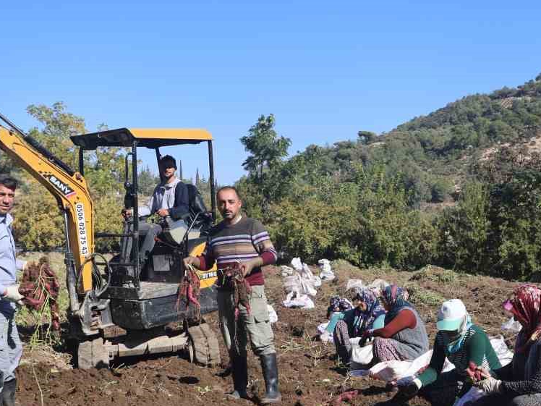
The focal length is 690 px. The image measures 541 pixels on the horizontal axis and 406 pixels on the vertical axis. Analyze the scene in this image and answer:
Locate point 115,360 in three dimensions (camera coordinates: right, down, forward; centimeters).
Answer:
(-164, 168, 732)

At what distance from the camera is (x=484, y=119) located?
71866 millimetres

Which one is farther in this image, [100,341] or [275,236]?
[275,236]

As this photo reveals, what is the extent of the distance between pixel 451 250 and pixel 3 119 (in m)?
13.2

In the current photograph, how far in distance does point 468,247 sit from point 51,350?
1212 centimetres

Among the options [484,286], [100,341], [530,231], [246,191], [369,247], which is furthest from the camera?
[246,191]

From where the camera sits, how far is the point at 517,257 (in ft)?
52.1

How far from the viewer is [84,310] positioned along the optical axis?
6919mm

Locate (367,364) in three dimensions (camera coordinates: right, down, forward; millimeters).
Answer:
(989, 1652, 6896)

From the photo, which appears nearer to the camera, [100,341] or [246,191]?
[100,341]

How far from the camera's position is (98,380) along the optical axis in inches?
264

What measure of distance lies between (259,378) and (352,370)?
97 centimetres

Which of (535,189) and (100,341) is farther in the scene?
(535,189)

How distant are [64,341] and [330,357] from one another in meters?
3.05

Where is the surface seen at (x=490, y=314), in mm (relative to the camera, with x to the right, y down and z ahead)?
(3449, 1748, 10517)

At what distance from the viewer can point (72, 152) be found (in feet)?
82.9

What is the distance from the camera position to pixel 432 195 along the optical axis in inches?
1976

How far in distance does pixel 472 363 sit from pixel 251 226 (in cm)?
221

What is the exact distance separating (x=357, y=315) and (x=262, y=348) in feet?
5.69

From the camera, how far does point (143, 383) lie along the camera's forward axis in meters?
6.50

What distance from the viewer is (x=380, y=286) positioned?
820cm

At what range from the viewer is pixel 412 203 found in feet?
145

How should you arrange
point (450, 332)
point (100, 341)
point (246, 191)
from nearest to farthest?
point (450, 332)
point (100, 341)
point (246, 191)
